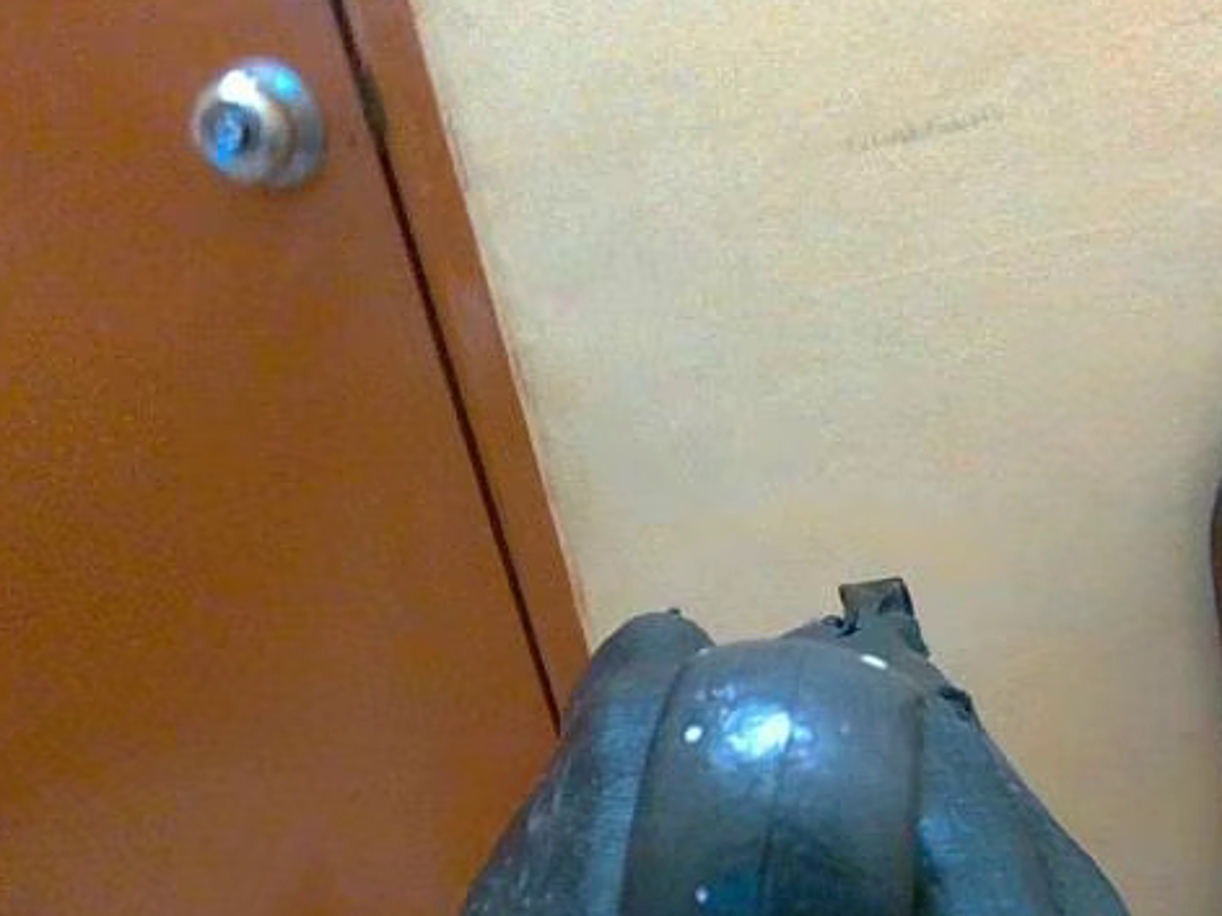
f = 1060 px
The span of the door knob from edge to edge is 0.067m.
From the viewpoint of this photo, the door knob is 0.537m away.
